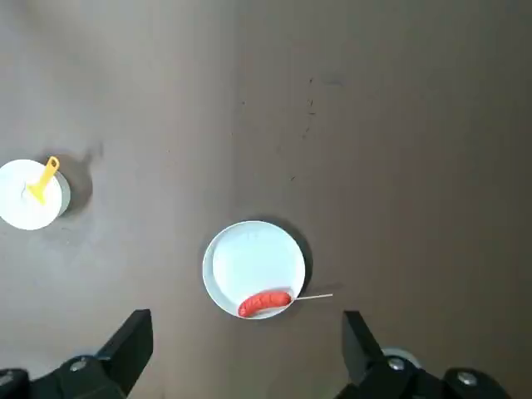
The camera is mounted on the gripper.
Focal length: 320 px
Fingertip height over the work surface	0.426 m.
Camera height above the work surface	0.573 m.
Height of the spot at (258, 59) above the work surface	0.000 m.
